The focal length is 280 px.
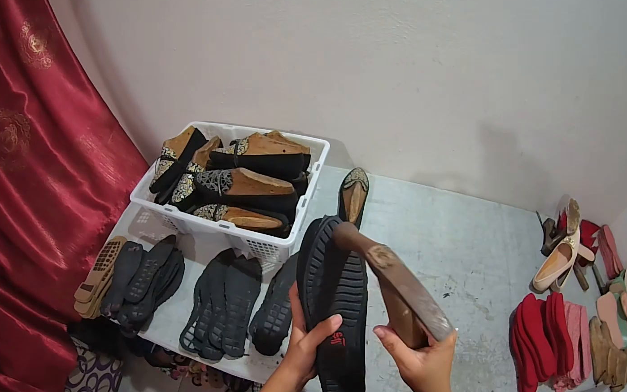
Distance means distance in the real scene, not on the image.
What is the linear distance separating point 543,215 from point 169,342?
1.30 meters

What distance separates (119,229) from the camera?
713 mm

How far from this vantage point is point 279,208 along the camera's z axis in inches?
24.89

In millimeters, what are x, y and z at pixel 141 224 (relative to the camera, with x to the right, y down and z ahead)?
(-533, 80, 734)

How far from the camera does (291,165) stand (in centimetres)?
65.0

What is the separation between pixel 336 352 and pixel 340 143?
65.6cm

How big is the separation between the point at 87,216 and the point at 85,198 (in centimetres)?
6.1

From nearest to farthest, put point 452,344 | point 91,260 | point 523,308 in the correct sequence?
point 452,344 < point 523,308 < point 91,260

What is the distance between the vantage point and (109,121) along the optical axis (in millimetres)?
795

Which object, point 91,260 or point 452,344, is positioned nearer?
point 452,344

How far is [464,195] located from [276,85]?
0.71 meters

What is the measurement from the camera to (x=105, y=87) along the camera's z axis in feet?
2.46

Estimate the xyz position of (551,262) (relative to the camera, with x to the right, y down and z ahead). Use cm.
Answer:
(76.8, 19.2, 61.8)

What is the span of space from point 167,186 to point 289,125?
1.322 ft

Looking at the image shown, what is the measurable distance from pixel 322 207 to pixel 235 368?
0.50 m

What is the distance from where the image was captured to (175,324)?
0.55 m

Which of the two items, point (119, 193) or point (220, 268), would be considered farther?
point (119, 193)

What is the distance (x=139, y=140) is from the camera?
93.0cm

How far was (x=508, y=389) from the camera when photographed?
0.44 metres

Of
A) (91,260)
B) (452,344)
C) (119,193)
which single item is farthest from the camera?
(119,193)

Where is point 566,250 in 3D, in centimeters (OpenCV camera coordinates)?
(82.0, 15.1, 59.6)

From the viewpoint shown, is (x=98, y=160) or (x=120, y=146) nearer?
(x=98, y=160)

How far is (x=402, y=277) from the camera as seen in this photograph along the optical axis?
0.598 ft
